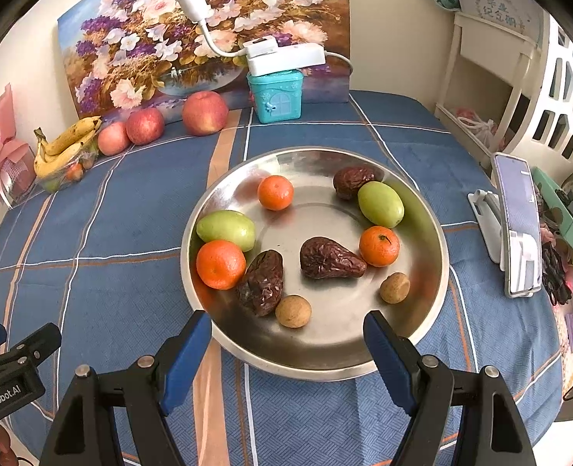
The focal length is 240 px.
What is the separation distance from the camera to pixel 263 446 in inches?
4.64

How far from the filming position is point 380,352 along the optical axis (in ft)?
0.270

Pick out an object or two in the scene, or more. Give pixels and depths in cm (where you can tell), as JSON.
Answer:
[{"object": "round steel plate", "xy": [422, 325], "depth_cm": 13.7}, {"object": "stand", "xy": [491, 233]}, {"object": "teal box", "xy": [277, 96], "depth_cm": 32.0}]

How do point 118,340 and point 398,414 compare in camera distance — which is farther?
point 118,340

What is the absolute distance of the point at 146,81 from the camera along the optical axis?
328 mm

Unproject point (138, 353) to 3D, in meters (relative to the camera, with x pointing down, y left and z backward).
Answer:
(0.105, 0.133, -0.160)

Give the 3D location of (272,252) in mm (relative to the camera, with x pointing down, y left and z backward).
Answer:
(16, 11, -193)

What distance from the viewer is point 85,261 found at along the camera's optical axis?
0.717ft

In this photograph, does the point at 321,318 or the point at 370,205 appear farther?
the point at 370,205

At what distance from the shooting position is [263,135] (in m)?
0.326

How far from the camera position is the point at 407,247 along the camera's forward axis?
206 mm

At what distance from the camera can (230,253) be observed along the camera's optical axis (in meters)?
0.171

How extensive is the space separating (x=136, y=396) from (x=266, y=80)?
1.206 ft

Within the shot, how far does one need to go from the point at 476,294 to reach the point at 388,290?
0.358ft

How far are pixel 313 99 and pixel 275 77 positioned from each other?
125 millimetres

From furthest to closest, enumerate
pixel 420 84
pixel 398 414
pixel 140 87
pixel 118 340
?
pixel 420 84, pixel 140 87, pixel 118 340, pixel 398 414

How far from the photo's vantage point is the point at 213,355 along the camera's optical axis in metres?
0.162

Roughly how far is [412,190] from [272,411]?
0.234 m
